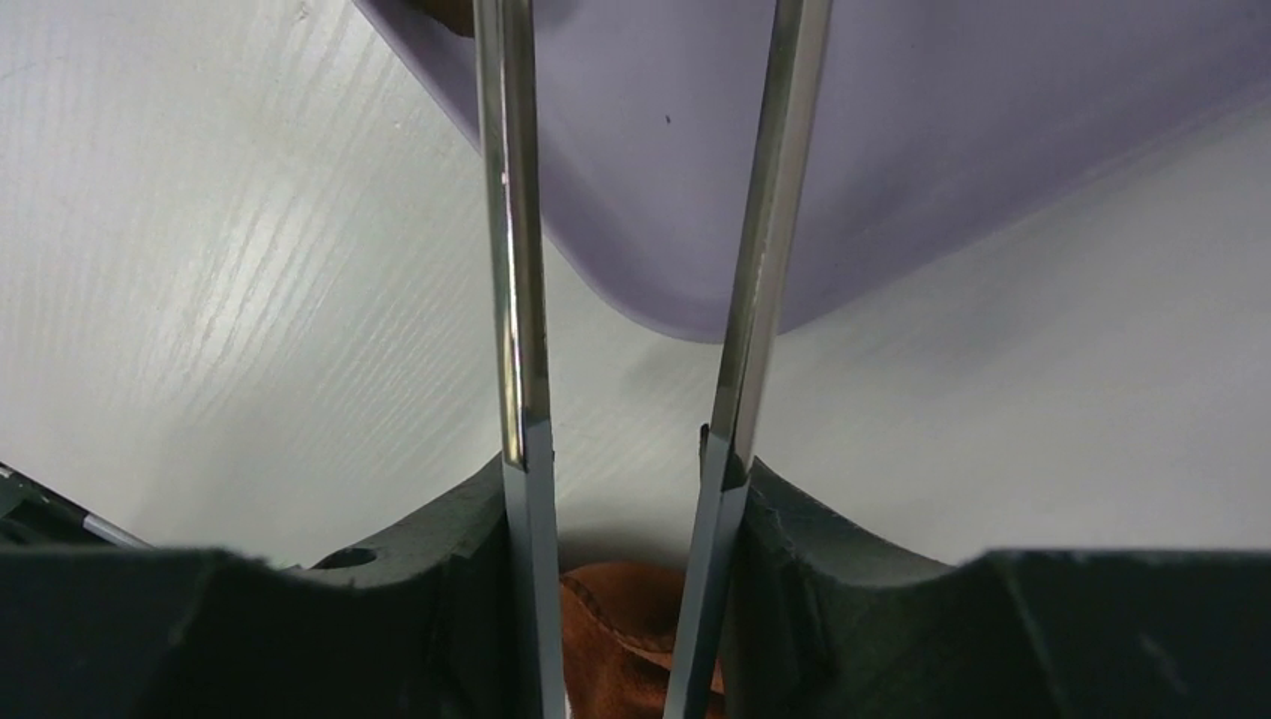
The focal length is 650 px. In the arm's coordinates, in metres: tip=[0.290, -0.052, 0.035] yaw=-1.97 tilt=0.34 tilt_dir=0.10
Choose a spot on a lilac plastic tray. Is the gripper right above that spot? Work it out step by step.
Lilac plastic tray: pixel (991, 96)
Going straight down, the gripper lands at: (643, 366)
Offset right in the image ≈ 0.066 m
Offset up in the image ≈ 0.072 m
Image right, in the arm's axes = (cos(yaw), sin(yaw)) = (cos(-1.97), sin(-1.97)) = (-0.389, -0.921)
Image up, in the arm's axes = (-sin(yaw), cos(yaw)) = (0.921, -0.389)
Move = offset right × image right + offset up × image up = 0.066 × (-0.389, -0.921) + 0.072 × (0.921, -0.389) = (0.041, -0.089) m
Target = tip + move = (0.290, -0.052) + (0.041, -0.089) = (0.331, -0.141) m
Length of the move = √(0.041² + (-0.089)²) = 0.098 m
Lined up (within 0.02 m)? 0.098 ≥ 0.02, so no
